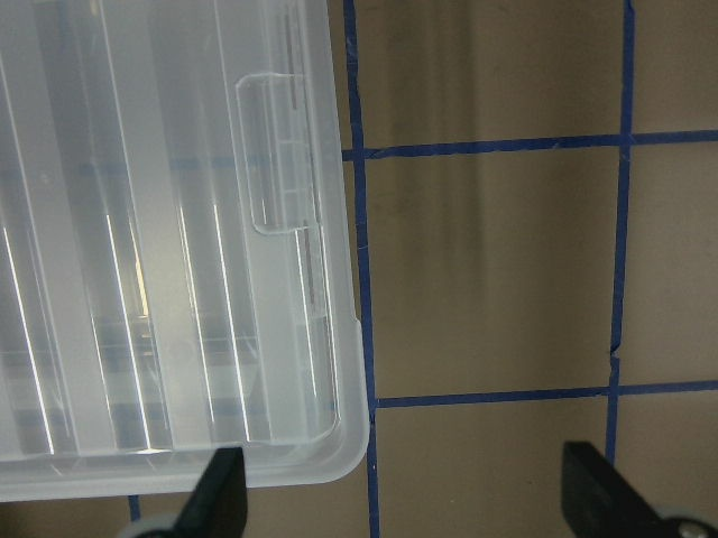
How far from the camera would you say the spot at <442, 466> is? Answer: 52.8 cm.
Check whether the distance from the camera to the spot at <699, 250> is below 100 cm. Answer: Yep.
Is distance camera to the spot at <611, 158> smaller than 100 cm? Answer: Yep.
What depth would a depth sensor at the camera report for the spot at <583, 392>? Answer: 51.2 cm.
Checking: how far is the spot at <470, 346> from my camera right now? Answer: 50.2 cm.
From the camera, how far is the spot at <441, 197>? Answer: 47.3 cm.
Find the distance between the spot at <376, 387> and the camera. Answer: 51.0 cm.
